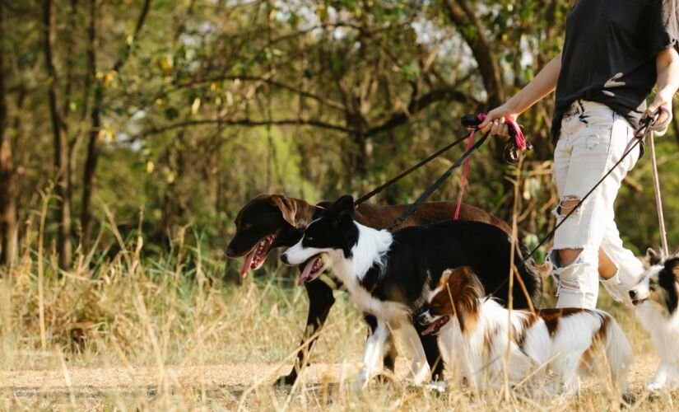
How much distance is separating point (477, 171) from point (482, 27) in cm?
244

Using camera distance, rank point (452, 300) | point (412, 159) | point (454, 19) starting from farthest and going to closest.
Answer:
point (412, 159) → point (454, 19) → point (452, 300)

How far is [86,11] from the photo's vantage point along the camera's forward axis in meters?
31.7

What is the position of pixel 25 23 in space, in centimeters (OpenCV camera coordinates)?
(-638, -371, 3472)

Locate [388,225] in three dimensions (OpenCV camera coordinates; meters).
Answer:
(0.31, 0.12, 10.84)

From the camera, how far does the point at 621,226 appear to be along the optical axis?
3594 cm

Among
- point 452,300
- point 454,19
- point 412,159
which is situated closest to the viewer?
point 452,300

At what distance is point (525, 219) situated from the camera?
1872 cm

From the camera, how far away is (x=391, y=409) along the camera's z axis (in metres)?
6.61

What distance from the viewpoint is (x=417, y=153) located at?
22453mm

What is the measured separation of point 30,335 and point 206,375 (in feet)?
12.5

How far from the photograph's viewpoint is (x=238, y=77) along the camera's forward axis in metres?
19.2

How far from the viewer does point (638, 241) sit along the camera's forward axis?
35.9 meters

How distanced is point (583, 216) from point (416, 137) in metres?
13.4

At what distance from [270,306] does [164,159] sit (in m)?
10.5

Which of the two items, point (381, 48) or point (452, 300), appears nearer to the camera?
point (452, 300)

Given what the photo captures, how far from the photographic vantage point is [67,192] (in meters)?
29.4

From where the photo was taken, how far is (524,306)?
31.7 ft

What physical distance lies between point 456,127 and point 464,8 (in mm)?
3473

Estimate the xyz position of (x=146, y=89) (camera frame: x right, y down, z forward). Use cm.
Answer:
(-311, -188, 2756)

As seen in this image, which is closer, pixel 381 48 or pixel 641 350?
pixel 641 350

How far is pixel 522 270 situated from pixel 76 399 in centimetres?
269
